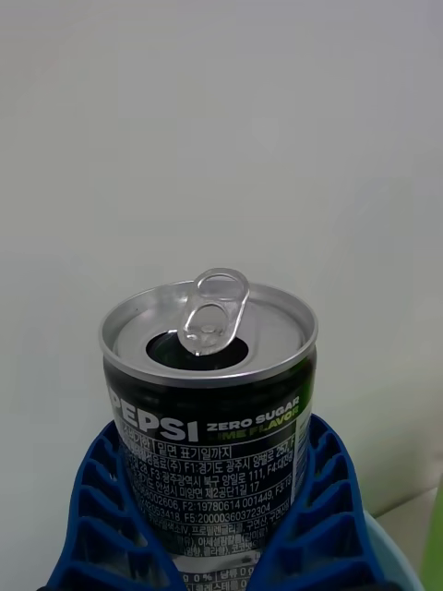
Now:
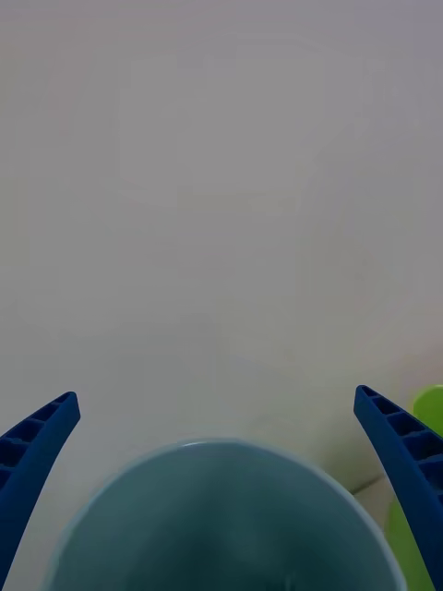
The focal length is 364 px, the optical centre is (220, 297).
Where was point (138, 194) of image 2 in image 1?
[157, 208]
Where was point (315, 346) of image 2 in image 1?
[347, 358]
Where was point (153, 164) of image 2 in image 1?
[171, 177]
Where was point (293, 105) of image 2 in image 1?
[319, 106]
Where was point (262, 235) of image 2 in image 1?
[288, 245]
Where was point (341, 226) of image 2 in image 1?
[374, 232]
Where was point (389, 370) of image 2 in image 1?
[429, 382]
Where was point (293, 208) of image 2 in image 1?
[321, 214]
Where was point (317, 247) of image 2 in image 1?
[348, 254]
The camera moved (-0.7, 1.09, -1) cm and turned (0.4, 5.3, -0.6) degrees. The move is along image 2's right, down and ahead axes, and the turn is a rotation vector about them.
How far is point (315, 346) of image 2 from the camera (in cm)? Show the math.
Match in image 1: (347, 358)
Lens distortion: small
Corrected for the turn = (347, 358) rotated by (-0.4, -5.3, 0.6) degrees = (310, 360)
Disparity in y = 360 − 346 = 14 px
Pixels from centre = 360 − 297 = 63 px
Depth = (focal length × move down − pixels from centre × move ahead) ÷ disparity = (364 × 1.09 − 63 × (-1)) ÷ 14 = (396.76 − (-63)) ÷ 14 = 459.76 ÷ 14 = 32.8 cm
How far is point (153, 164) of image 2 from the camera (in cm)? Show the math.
Match in image 1: (171, 177)
Lens distortion: small
Corrected for the turn = (171, 177) rotated by (-0.4, -5.3, 0.6) degrees = (138, 177)
Disparity in x = 138 − 153 = -15 px
Pixels from centre = 138 − 220 = -82 px
Depth = (focal length × move right − pixels from centre × move ahead) ÷ disparity = (364 × (-0.7) − (-82) × (-1)) ÷ (-15) = (-254.8 − 82) ÷ (-15) = -336.8 ÷ (-15) = 22.5 cm
